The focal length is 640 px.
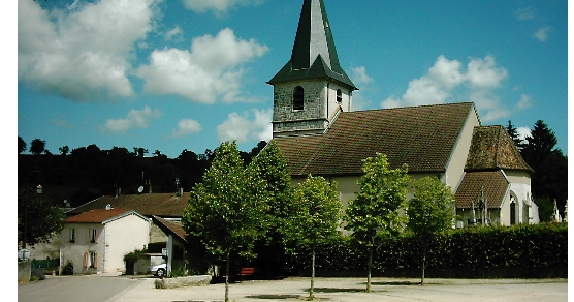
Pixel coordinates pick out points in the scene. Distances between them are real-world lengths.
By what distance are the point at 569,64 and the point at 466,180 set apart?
73.3ft

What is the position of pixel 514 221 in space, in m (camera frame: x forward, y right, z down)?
(27.10, 9.69, 3.01)

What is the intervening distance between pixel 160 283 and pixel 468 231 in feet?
34.8

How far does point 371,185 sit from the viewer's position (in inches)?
666

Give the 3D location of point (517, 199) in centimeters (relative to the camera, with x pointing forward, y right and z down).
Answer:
(2718, 985, 205)

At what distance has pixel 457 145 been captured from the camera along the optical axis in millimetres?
28135

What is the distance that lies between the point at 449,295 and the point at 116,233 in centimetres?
1314

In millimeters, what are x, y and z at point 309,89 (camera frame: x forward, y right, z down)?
(35931, 1247, -3449)

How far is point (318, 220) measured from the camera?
1511 centimetres

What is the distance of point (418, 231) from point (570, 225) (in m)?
13.7

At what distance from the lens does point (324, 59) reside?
116ft

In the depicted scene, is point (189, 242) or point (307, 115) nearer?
point (189, 242)

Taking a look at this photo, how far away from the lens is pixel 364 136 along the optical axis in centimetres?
3004

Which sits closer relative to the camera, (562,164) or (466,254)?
(562,164)

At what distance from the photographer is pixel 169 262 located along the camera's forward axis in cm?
2413

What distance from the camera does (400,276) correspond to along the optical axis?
78.5ft

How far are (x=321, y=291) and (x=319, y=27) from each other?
19.5 meters

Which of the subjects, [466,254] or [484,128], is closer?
[466,254]

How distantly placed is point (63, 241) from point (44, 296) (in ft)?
28.3

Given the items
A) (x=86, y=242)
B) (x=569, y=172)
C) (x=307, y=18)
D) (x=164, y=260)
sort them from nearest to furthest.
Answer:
(x=569, y=172) < (x=86, y=242) < (x=164, y=260) < (x=307, y=18)

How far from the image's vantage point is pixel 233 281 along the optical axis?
75.8ft

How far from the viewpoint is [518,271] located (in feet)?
66.8

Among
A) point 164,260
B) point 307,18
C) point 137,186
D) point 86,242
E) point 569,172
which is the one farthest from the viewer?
point 307,18
